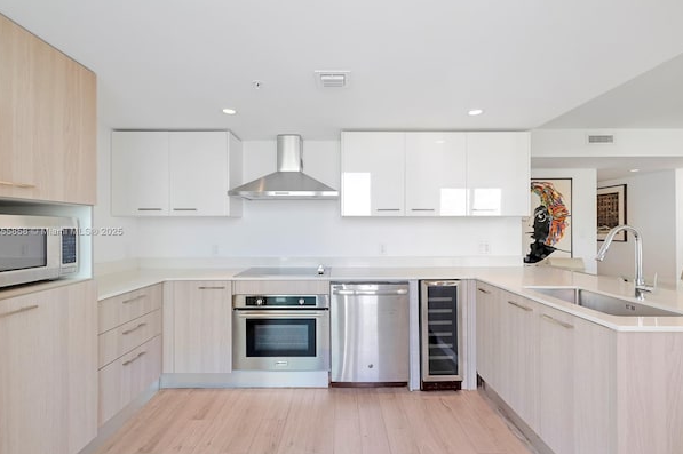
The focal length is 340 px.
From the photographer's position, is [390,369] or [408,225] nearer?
[390,369]

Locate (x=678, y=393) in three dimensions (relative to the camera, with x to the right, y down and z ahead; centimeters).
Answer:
(131, 65, 130)

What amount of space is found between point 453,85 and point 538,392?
185 centimetres

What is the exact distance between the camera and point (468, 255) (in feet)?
11.3

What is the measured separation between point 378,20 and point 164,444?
2.58m

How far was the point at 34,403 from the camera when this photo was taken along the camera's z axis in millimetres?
1491

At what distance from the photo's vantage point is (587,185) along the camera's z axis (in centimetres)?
517

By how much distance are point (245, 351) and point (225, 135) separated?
1.89m

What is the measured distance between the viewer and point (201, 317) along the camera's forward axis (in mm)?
2720

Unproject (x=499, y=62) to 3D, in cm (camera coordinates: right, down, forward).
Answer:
(84, -88, 182)

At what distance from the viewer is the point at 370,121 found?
287 cm

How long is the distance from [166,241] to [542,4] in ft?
11.2

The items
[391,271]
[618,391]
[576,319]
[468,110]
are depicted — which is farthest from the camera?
[391,271]

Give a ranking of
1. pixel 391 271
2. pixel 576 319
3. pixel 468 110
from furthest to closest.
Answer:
pixel 391 271
pixel 468 110
pixel 576 319

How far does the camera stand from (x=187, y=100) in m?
2.39

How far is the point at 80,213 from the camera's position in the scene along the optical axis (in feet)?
6.13

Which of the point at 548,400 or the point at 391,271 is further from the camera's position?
the point at 391,271

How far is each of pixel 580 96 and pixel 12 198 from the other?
324 centimetres

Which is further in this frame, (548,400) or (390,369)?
(390,369)

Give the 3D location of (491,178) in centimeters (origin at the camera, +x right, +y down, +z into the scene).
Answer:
(137, -44, 310)

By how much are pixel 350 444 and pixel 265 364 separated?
0.99 meters

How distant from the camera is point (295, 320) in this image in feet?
9.03

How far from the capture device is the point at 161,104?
247 cm
